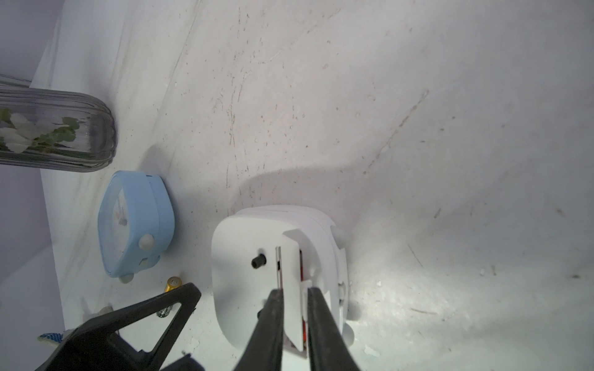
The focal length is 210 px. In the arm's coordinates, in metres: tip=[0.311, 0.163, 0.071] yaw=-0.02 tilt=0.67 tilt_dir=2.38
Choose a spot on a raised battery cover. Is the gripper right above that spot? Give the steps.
Raised battery cover: pixel (291, 266)
Spot straight below the gripper: (312, 281)
Offset right in the image ≈ -0.012 m
Offset up in the image ≈ 0.006 m
Image right, in the arm's axes = (cos(yaw), sin(yaw)) = (cos(-0.02), sin(-0.02)) = (1.000, -0.020)
Image up, in the arm's axes = (-sin(yaw), cos(yaw)) = (0.020, 1.000)
Move = offset right · image right + offset up · image up = -0.012 · (1.000, -0.020) + 0.006 · (0.020, 1.000) = (-0.012, 0.006) m
Goal = tip + move = (0.311, 0.163) + (-0.012, 0.006) = (0.299, 0.169) m
Distance to move = √((-0.012)² + 0.006²) = 0.013 m
Lined up (within 0.02 m)? 0.013 < 0.02, so yes
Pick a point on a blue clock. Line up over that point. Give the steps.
Blue clock: pixel (135, 222)
Spot straight below the gripper: (312, 281)
Offset right in the image ≈ -0.174 m
Offset up in the image ≈ 0.012 m
Image right, in the arm's axes = (cos(yaw), sin(yaw)) = (cos(-0.02), sin(-0.02)) = (1.000, -0.020)
Image up, in the arm's axes = (-sin(yaw), cos(yaw)) = (0.020, 1.000)
Move = offset right · image right + offset up · image up = -0.174 · (1.000, -0.020) + 0.012 · (0.020, 1.000) = (-0.174, 0.015) m
Goal = tip + move = (0.311, 0.163) + (-0.174, 0.015) = (0.137, 0.178) m
Distance to move = √((-0.174)² + 0.015²) = 0.175 m
Lined up already (within 0.02 m)? 0.175 ≥ 0.02, so no
